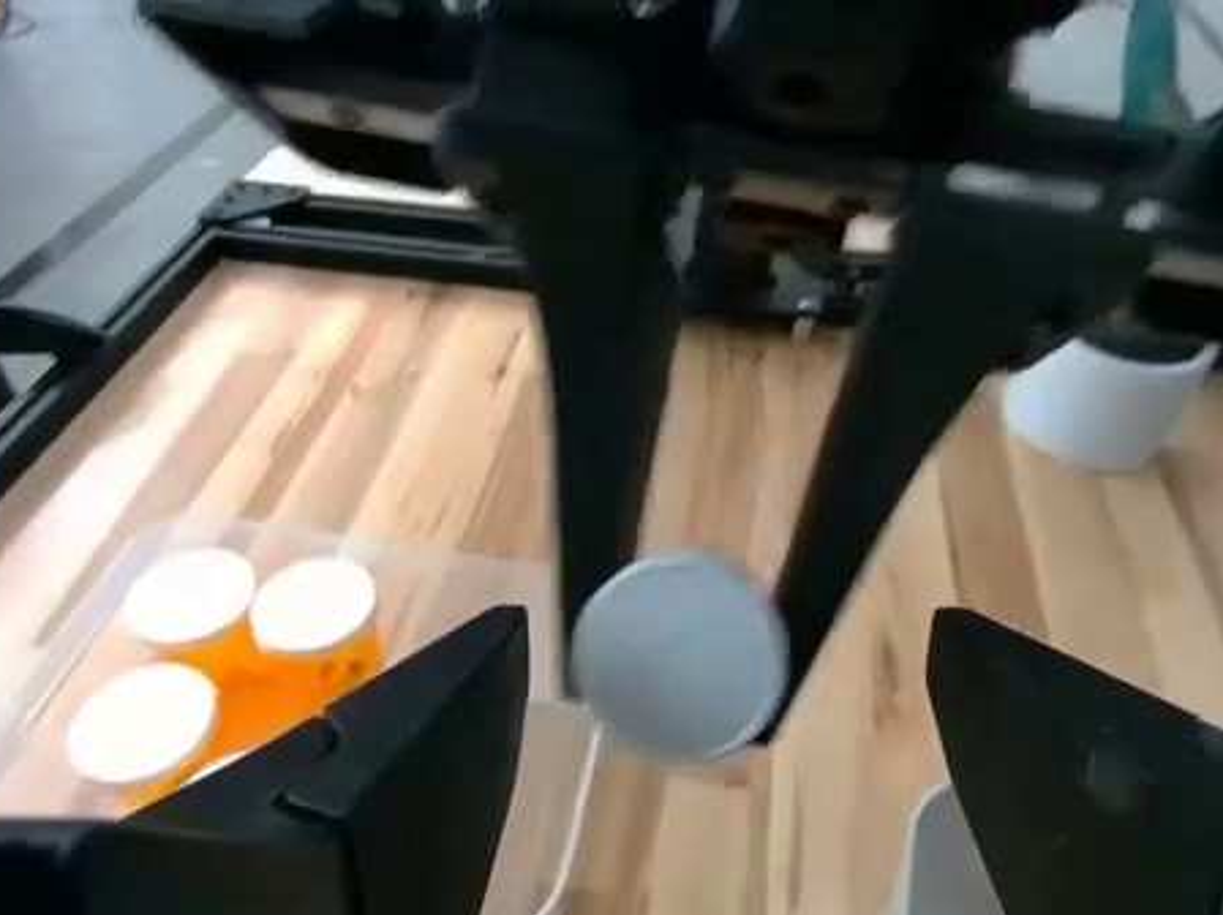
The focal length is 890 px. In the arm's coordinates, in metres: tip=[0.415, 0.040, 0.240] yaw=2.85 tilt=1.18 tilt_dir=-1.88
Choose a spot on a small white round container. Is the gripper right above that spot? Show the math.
Small white round container: pixel (1109, 396)
Spot straight below the gripper: (745, 655)
Error right in the image: about 0.235 m
Error up in the image: about 0.315 m
Image right, in the arm's axes = (cos(yaw), sin(yaw)) = (cos(2.85), sin(2.85)) = (-0.958, 0.287)
Image up, in the arm's axes = (-sin(yaw), cos(yaw)) = (-0.287, -0.958)
Move = error right * image right + error up * image up = 0.235 * (-0.958, 0.287) + 0.315 * (-0.287, -0.958) = (-0.316, -0.234) m
New position = tip + move = (0.415, 0.040) + (-0.316, -0.234) = (0.099, -0.194) m
Distance to move = sqrt((-0.316)^2 + (-0.234)^2) = 0.393 m
Lined up (within 0.02 m)? 0.393 >= 0.02, so no
